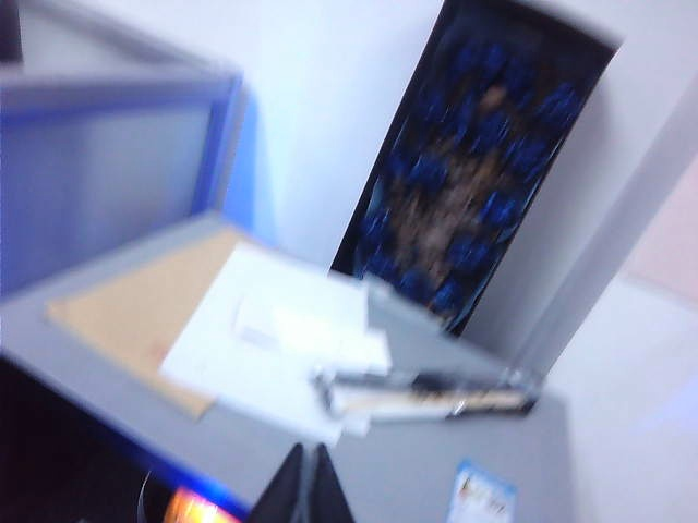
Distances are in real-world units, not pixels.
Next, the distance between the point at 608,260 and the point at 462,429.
32.7 centimeters.
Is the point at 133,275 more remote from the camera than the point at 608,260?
No.
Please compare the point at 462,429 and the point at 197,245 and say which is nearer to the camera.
The point at 462,429.
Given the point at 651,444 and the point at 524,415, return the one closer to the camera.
The point at 524,415.
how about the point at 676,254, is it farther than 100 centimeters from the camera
No.
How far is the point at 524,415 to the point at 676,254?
25.0 centimeters.
